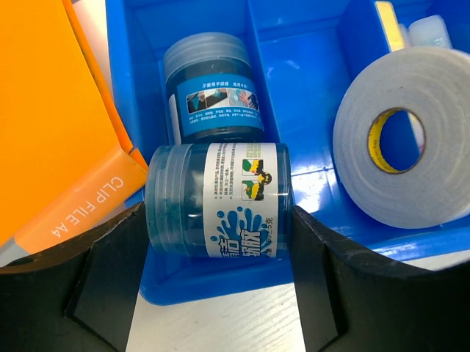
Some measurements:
**If I drag the white tape roll straight toward the blue jar, which way does it move in the image, right or left? Answer in JSON.**
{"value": "left"}

**After a vertical flip of this frame, where would the white tape roll appear: left or right? Answer in JSON.**
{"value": "right"}

